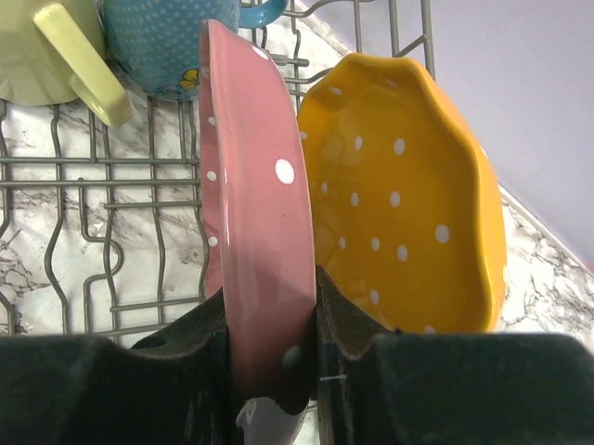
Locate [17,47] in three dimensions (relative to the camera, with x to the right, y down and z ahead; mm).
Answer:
(-134, -84, 170)

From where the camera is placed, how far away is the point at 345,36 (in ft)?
1.068

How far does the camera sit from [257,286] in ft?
0.295

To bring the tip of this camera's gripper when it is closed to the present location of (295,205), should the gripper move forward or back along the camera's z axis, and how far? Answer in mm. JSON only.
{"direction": "back", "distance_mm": 52}

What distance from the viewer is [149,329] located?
25.1 centimetres

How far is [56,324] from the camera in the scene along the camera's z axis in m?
0.235

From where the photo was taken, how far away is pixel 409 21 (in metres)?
0.280

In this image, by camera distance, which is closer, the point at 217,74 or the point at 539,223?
the point at 217,74

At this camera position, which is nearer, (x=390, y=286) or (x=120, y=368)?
(x=120, y=368)

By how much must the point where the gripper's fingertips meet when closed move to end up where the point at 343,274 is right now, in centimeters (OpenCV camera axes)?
(3.3, 1.1, 7.5)

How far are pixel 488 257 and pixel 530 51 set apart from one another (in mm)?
234

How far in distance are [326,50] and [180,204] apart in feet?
0.626

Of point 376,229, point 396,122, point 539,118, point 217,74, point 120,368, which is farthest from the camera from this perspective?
point 539,118

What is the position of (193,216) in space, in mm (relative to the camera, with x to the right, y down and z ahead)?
(-80, -7, 272)

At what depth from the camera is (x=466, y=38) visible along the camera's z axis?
284 mm

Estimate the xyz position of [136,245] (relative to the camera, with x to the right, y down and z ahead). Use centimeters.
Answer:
(-11.5, 1.4, 25.7)

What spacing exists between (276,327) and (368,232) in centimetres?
11.9

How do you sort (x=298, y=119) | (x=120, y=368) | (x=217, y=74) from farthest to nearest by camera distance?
(x=298, y=119) > (x=217, y=74) > (x=120, y=368)

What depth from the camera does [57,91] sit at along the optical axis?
0.217 metres

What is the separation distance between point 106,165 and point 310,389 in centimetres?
21.8

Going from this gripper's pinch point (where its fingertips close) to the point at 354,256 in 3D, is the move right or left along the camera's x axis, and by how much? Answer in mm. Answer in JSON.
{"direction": "right", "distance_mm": 38}

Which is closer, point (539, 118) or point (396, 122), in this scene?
point (396, 122)

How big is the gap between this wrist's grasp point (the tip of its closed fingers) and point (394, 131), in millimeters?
88

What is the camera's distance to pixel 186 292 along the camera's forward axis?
0.266 metres

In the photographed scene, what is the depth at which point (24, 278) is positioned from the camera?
230mm

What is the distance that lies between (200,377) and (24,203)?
0.237m

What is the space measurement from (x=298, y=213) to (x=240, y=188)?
0.017m
